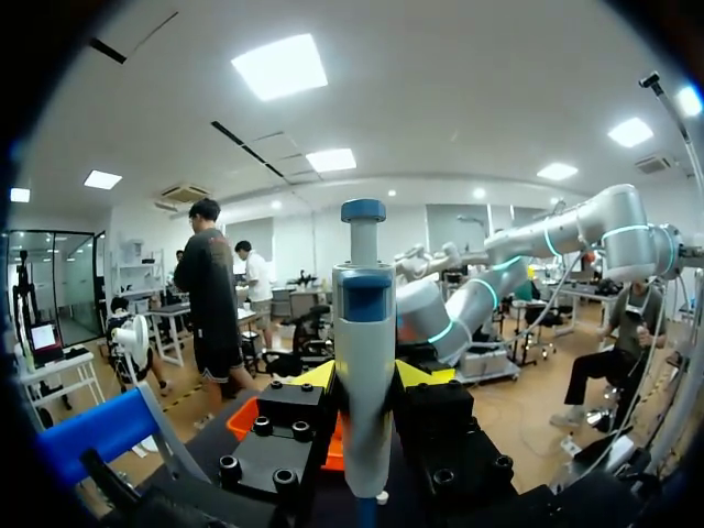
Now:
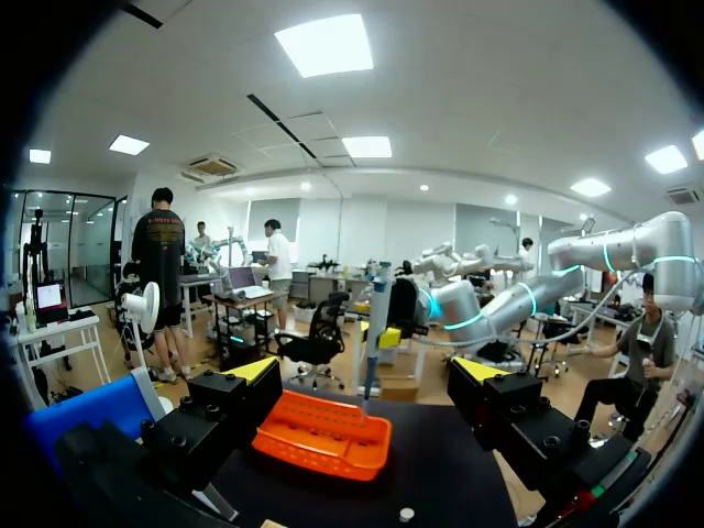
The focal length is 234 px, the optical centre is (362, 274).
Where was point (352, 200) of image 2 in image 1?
[323, 214]
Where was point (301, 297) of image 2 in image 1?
[285, 315]
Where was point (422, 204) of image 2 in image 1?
[392, 209]
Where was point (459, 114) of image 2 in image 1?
[416, 119]
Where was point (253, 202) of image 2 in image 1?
[227, 226]
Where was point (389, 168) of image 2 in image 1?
[355, 179]
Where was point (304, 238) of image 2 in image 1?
[280, 256]
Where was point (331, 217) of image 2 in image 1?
[304, 232]
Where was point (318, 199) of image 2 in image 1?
[290, 216]
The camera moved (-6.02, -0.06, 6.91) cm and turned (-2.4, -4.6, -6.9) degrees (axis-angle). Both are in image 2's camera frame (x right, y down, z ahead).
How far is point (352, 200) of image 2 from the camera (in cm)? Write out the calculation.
Same point in image 1: (323, 214)
Lens distortion: small
Without the rotation = (323, 214) rotated by (2.4, 4.6, 6.9) degrees = (350, 201)
Shift in x = 350 - 352 = -2 px, too small to triangulate
Depth ≈ 509.1 cm
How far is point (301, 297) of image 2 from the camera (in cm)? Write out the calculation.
Same point in image 1: (285, 315)
Lens distortion: small
Without the rotation = (285, 315) rotated by (2.4, 4.6, 6.9) degrees = (302, 296)
Shift in x = 302 - 301 = 1 px, too small to triangulate
Depth ≈ 520.2 cm
